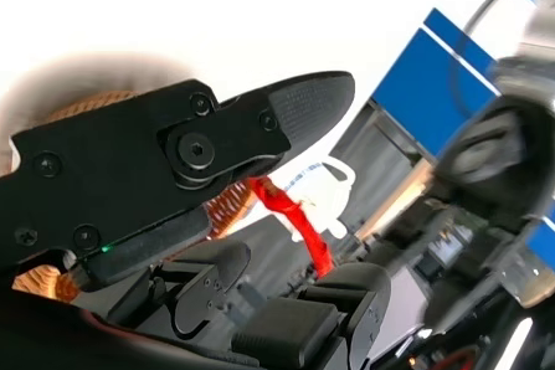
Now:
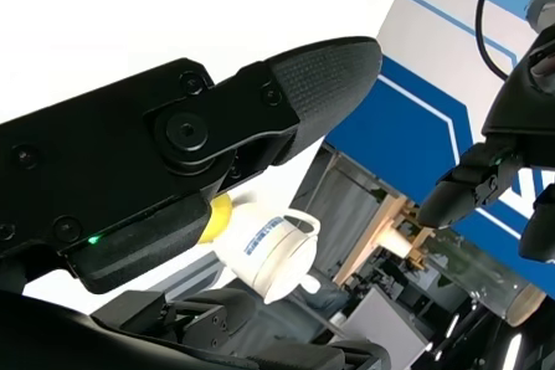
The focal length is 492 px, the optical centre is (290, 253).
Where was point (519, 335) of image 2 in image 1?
[529, 319]
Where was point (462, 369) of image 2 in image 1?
[466, 343]
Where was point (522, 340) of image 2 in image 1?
[532, 325]
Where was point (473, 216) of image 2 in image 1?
hidden
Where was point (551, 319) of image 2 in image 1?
out of view
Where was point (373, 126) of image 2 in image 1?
[420, 87]
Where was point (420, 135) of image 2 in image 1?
[466, 104]
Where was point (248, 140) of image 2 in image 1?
on the gripper
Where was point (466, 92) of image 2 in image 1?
hidden
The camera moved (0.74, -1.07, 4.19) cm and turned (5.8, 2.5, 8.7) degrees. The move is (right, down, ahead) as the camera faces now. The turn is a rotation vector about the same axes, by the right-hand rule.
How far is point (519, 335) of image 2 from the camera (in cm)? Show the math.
Match in image 1: (529, 319)
Lens distortion: small
With the camera's turn undone = (529, 319) rotated by (-5.8, -2.5, -8.7) degrees = (517, 333)
Parallax in x = 517 - 519 = -2 px, too small to triangulate
Estimated depth ≈ 484.6 cm
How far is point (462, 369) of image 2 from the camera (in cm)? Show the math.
Match in image 1: (466, 343)
Lens distortion: small
With the camera's turn undone = (466, 343) rotated by (-5.8, -2.5, -8.7) degrees = (461, 367)
Parallax in y = 367 - 369 = -2 px, too small to triangulate
Estimated depth ≈ 521.5 cm
